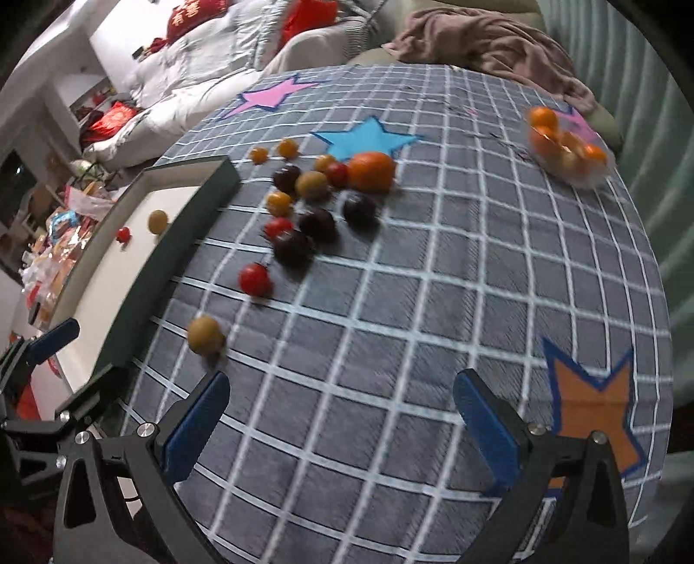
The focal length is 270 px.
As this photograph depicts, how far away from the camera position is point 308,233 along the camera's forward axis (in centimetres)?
19.0

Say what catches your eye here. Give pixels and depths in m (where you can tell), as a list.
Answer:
- orange star (594, 408)
- clear bowl (577, 150)
- loose fruits (318, 226): 0.186 m
- checked cloth (391, 304): 0.167 m

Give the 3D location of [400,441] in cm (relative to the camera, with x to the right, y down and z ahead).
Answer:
(3.3, 7.9, 12.8)

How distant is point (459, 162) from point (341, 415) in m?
0.243

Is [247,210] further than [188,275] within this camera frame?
Yes

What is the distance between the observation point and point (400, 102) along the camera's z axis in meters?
0.301

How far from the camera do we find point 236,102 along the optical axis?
1.423 feet

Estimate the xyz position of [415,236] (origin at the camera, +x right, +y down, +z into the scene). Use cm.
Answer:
(5.5, -4.4, 18.7)

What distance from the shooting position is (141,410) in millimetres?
159

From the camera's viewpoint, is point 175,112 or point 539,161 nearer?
point 539,161

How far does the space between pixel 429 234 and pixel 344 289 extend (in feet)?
0.246

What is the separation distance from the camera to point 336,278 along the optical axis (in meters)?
0.183

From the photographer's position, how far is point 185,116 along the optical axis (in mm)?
1009

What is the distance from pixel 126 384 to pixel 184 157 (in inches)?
14.30

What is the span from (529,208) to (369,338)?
0.183 metres

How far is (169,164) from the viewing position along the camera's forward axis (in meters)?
0.276

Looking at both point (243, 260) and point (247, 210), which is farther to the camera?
point (247, 210)

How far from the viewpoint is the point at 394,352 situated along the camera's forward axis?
0.153 m
